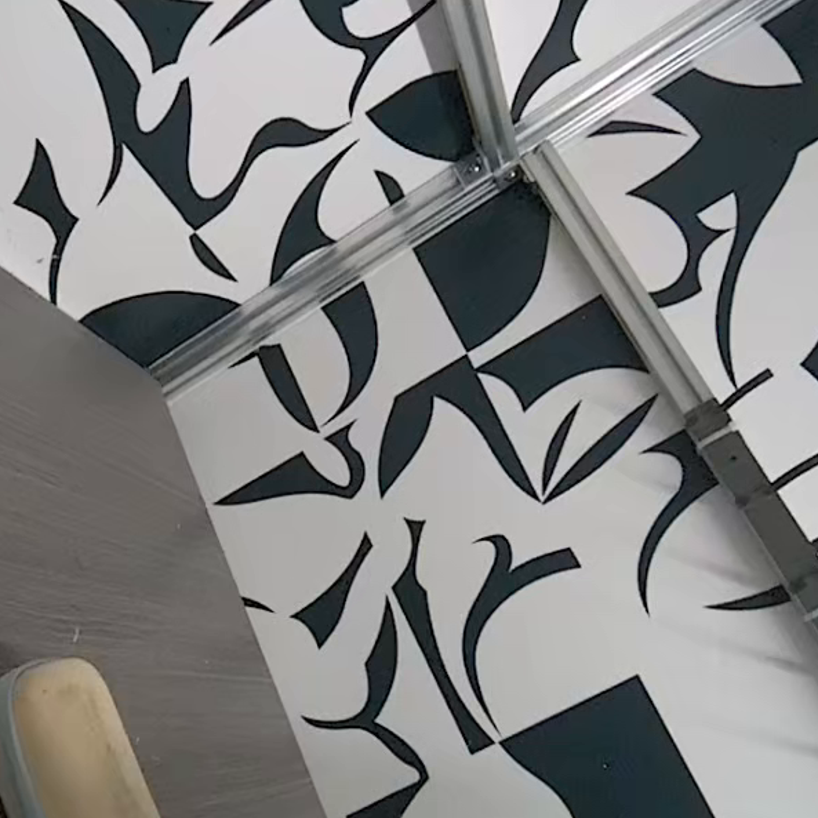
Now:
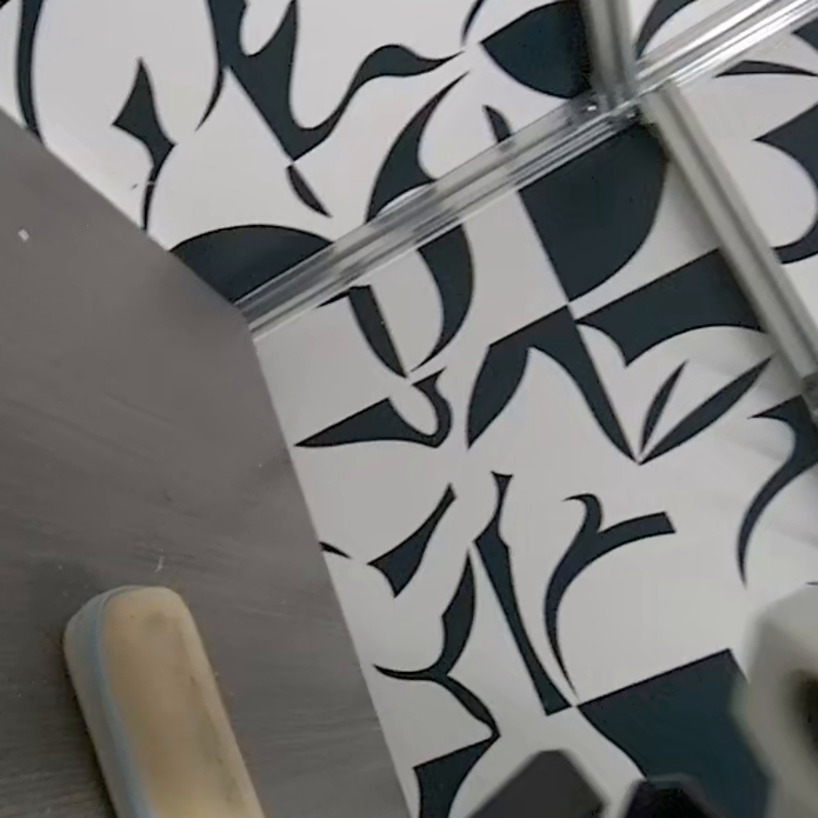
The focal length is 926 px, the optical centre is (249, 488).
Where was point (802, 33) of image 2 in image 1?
[661, 95]
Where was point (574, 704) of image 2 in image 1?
[496, 741]
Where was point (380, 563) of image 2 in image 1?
[302, 615]
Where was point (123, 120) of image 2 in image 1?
[24, 199]
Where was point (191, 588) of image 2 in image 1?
[107, 656]
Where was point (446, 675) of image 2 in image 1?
[373, 721]
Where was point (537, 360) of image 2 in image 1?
[441, 409]
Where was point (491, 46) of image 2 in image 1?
[377, 116]
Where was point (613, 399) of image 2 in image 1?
[514, 442]
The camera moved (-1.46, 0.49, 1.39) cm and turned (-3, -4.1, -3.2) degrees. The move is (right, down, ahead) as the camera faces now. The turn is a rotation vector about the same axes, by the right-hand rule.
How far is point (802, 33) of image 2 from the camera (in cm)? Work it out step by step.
Same point in image 1: (661, 95)
Lens distortion: small, but non-square pixels can throw off triangulation
Estimated depth ≈ 84.2 cm
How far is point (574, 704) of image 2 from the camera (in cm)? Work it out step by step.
Same point in image 1: (496, 741)
Lens distortion: small, but non-square pixels can throw off triangulation
Estimated depth ≈ 81.7 cm
